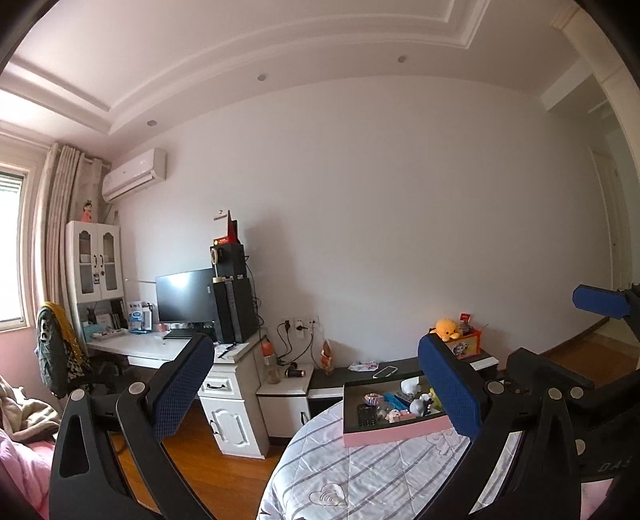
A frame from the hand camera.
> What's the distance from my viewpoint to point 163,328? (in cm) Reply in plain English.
Maybe 167 centimeters.
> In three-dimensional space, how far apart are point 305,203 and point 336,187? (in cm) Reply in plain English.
The distance is about 23 centimeters.
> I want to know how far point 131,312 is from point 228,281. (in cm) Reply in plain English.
128 centimeters
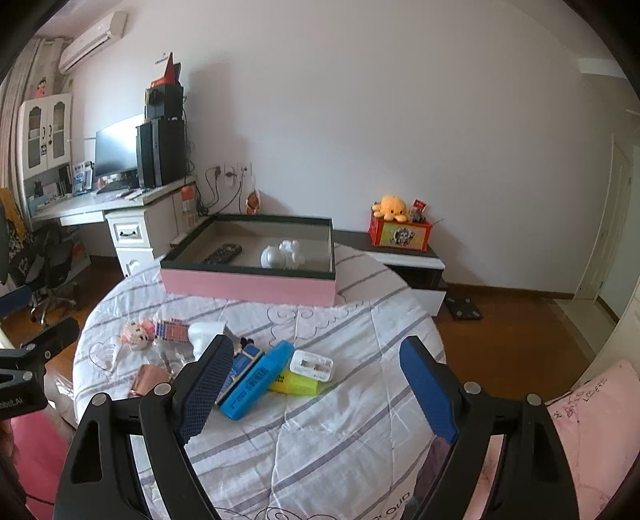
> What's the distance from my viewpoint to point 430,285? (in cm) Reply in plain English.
Maybe 122 centimeters.
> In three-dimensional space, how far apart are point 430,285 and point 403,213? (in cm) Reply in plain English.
The distance is about 41 centimeters.
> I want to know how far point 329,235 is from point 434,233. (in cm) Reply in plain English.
119 centimeters
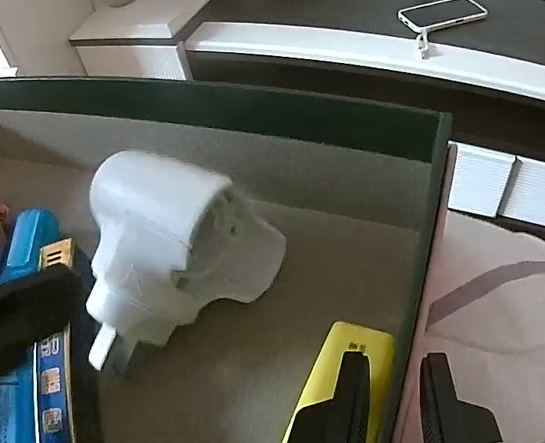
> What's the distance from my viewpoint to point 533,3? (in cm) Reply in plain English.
Maybe 79 centimeters.
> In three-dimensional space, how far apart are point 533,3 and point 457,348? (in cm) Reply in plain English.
The distance is about 94 centimeters.
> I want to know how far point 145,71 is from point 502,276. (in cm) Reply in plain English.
91 centimeters
